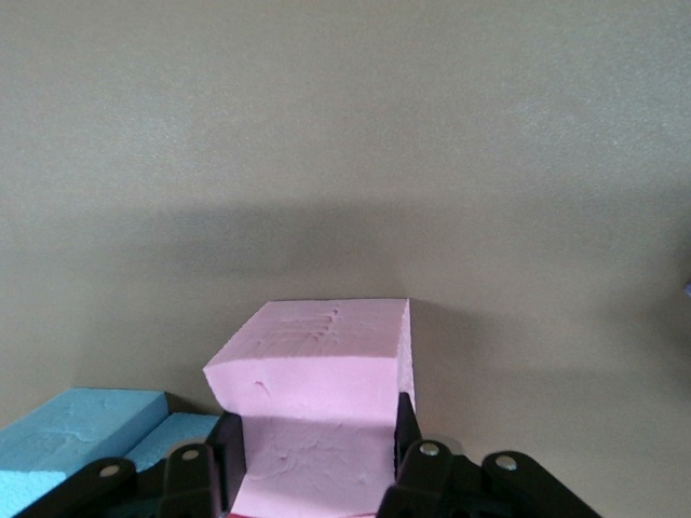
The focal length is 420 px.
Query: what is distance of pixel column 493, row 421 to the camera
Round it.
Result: Roughly 0.18 metres.
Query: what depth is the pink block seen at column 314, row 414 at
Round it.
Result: Roughly 0.13 metres.
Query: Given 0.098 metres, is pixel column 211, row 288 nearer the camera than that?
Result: No.
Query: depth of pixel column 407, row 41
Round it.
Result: Roughly 0.16 metres.
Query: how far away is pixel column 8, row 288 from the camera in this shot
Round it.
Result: Roughly 0.22 metres.
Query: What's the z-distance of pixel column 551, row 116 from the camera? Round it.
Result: Roughly 0.15 metres.
